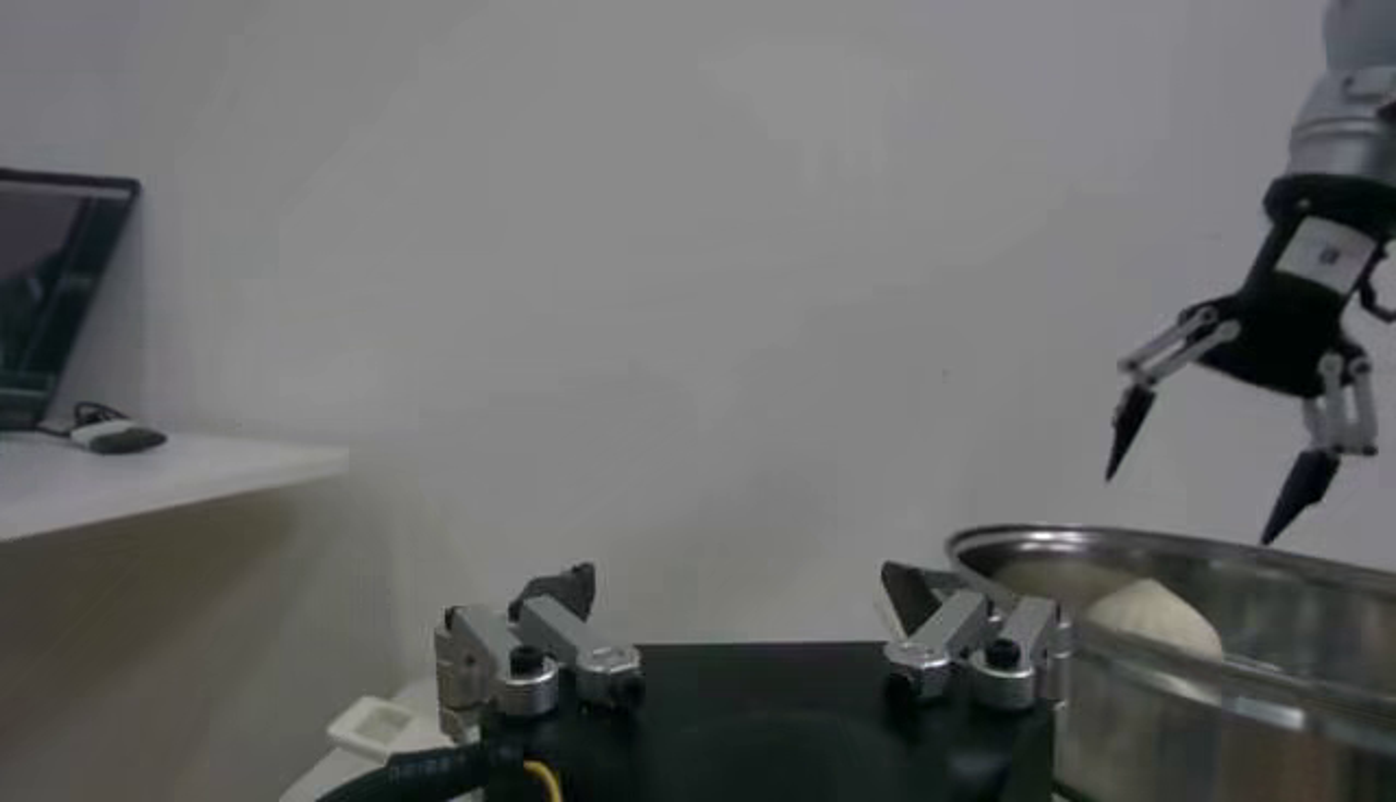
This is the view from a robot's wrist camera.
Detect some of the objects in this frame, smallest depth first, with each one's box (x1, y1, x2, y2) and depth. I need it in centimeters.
stainless steel pot: [947, 525, 1396, 802], 24.2 cm
white plastic object: [327, 697, 452, 765], 40.0 cm
white plastic object: [1086, 580, 1224, 658], 42.7 cm
white plastic object: [70, 418, 137, 447], 52.3 cm
black laptop: [0, 168, 140, 429], 64.7 cm

